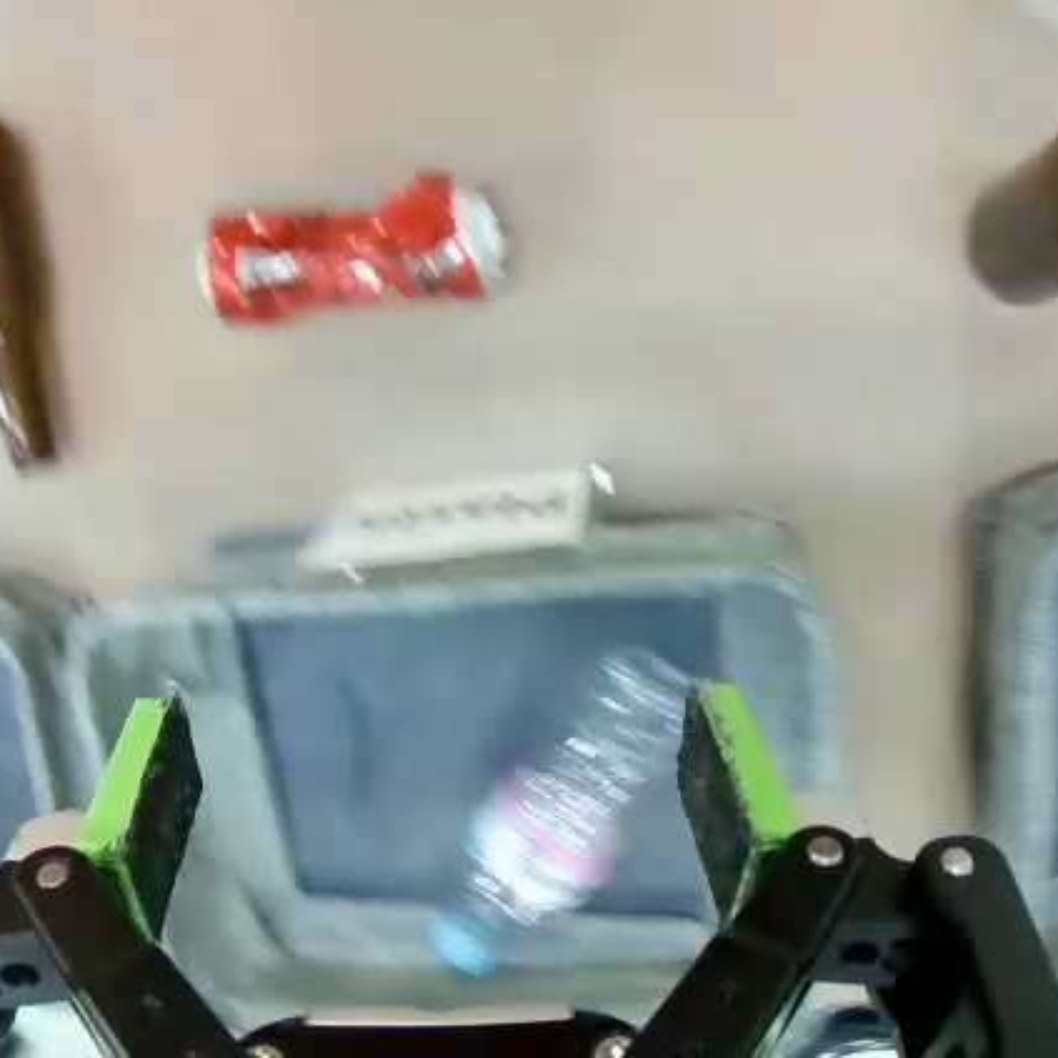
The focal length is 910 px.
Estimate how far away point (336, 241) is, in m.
0.365
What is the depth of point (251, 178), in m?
0.417
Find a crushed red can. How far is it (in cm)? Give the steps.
Location: (353, 258)
Endpoints: (200, 268), (500, 230)
Size in the image = sqrt((500 - 200)^2 + (268 - 230)^2) = 302 px
Real size ≈ 12.8 cm
Distance = focal length * real size / size in the image = 910 * 12.8 / 302 = 38.6 cm
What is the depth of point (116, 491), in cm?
45.7
